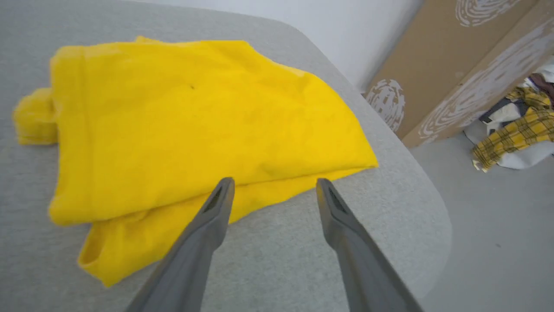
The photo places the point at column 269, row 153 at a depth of 16.3 cm.
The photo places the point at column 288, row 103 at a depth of 19.1 cm.
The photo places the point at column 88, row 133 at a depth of 12.1 cm.
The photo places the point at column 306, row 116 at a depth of 19.4 cm.
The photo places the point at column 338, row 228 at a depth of 7.7 cm.
